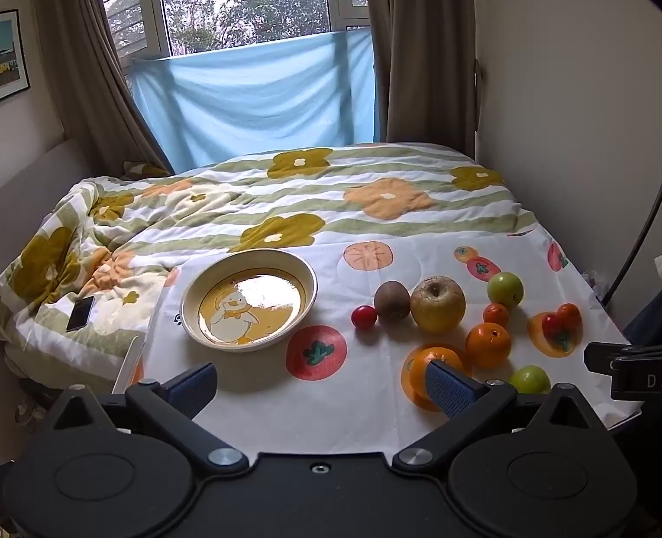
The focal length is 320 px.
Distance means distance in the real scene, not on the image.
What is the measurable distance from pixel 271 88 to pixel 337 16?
52.9cm

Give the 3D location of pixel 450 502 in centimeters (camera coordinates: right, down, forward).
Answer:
(2.1, 4.0, 4.3)

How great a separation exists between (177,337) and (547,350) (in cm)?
52.0

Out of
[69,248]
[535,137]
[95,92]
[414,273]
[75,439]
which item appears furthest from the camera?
[95,92]

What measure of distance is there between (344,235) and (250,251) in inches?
16.29

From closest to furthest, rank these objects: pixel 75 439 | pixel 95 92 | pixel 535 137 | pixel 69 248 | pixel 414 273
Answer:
pixel 75 439 → pixel 414 273 → pixel 69 248 → pixel 535 137 → pixel 95 92

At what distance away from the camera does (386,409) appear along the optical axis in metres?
0.33

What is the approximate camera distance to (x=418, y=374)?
320mm

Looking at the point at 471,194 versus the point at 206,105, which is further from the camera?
the point at 206,105

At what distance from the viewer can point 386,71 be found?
137.8cm

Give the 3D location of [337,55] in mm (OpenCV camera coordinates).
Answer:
(42, -1102, 1404)

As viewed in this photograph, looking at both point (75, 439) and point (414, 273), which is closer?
point (75, 439)

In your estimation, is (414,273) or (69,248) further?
(69,248)

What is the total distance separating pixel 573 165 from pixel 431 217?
1.859 feet

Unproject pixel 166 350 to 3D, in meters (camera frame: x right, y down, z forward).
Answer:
(-0.232, 0.112, 0.403)

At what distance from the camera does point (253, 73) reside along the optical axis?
142.0cm

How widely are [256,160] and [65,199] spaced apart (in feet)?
2.74

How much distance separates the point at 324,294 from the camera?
472 millimetres

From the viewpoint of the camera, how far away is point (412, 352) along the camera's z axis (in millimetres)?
382

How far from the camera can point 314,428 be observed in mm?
314

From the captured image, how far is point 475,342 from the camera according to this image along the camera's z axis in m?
0.34

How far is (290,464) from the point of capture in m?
0.06

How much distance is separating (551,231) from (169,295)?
125.3cm
